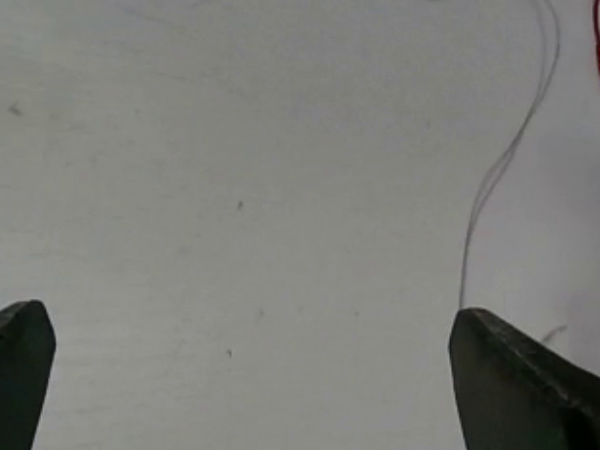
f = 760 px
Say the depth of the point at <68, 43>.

0.215m

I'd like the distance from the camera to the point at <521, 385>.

0.109m

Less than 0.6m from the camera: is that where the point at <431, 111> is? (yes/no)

yes

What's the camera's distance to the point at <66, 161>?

0.219m

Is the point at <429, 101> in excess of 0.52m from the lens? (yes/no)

no

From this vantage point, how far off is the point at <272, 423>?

0.309m

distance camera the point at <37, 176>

0.212m

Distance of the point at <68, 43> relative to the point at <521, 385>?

0.163m

